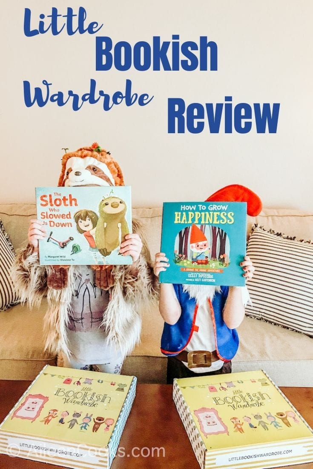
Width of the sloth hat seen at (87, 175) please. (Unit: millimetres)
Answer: Approximately 180 mm
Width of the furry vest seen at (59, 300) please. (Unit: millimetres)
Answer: Approximately 383 mm
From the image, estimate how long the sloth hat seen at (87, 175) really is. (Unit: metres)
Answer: Approximately 0.407 m
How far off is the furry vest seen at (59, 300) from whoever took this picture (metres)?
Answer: Approximately 1.338 m
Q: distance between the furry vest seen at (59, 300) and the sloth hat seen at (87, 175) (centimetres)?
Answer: Approximately 36.1 cm
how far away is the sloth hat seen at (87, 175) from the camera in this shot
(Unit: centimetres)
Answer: Approximately 127.7 cm
